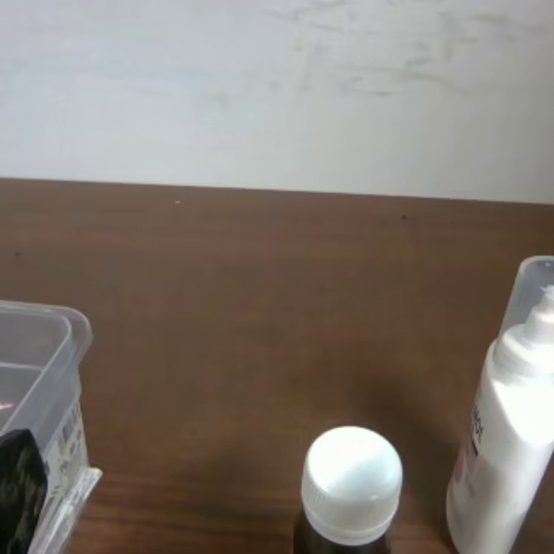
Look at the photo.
Report the distance the white cap @ x=353, y=474 lies ahead of the fingertips along the gripper's heading. Give it in cm. Format: JSON
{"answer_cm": 4.9}
Please state the horizontal and vertical adjustment that aligns the gripper's axis with the white cap @ x=353, y=474. Give it in cm. Format: JSON Count right and up as positive.
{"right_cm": 1.3, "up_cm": -5.4}
Relative to where the hand is now, is the white lotion bottle @ x=520, y=404 left or right? Format: JSON
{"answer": "right"}
